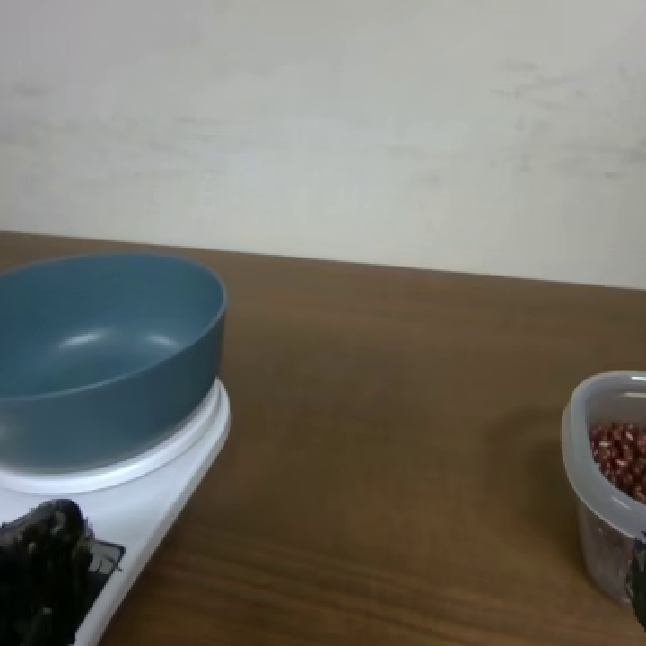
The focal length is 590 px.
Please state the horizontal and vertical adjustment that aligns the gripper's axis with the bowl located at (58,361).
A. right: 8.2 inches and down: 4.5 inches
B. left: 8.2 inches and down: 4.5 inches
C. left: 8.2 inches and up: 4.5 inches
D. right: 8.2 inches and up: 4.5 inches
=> B
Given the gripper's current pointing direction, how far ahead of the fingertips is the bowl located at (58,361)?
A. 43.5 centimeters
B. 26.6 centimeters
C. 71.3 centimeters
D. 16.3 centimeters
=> B
